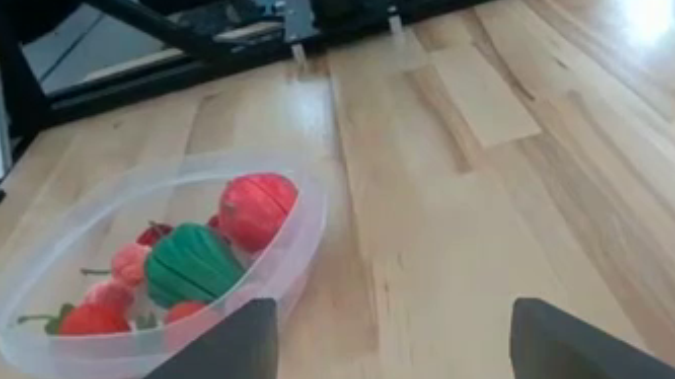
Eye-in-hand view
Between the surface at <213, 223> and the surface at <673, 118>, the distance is 29.1 centimetres.
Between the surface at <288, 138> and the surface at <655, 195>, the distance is 28.5 centimetres.
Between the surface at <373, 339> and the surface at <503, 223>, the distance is 10.4 centimetres.
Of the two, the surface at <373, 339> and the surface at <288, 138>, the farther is the surface at <288, 138>.
